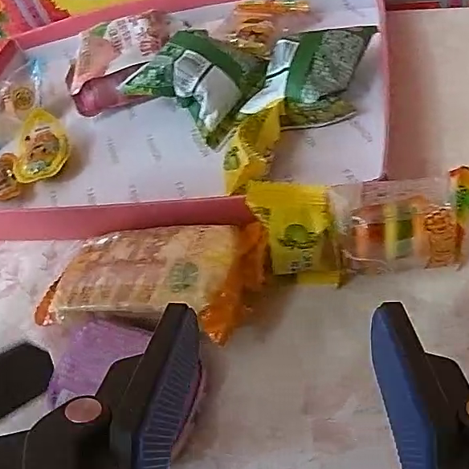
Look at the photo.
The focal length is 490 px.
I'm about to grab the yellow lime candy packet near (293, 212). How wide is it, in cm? 2.1 centimeters
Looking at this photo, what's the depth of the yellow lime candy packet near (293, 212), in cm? 16.2 centimeters
